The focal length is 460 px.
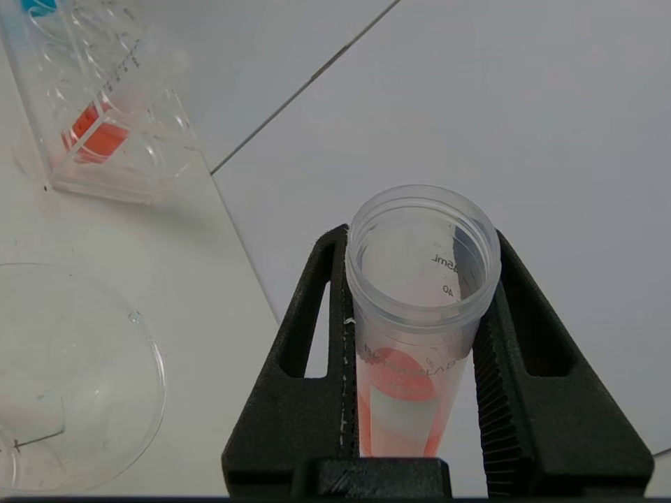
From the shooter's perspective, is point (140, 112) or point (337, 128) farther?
point (337, 128)

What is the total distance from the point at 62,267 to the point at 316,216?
0.663 ft

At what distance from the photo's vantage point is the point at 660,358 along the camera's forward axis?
0.912 feet

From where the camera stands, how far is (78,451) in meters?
0.24

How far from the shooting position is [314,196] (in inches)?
16.73

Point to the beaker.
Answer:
(26,377)

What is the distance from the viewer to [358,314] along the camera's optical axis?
0.335 feet

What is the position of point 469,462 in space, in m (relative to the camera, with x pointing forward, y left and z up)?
(0.341, -0.103, -0.163)

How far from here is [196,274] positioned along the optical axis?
0.39 meters

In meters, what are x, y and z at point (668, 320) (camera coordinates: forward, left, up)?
(0.277, -0.216, -0.045)

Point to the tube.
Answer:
(421, 279)

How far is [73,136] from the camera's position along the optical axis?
32.4 centimetres

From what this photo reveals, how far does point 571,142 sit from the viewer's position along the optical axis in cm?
31.2

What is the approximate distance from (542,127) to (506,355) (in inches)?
11.35

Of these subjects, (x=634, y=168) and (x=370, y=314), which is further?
(x=634, y=168)

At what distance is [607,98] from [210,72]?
388 millimetres

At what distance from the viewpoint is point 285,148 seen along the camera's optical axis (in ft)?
1.46

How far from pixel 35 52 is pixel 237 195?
0.637 feet

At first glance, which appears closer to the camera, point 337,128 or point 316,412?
point 316,412
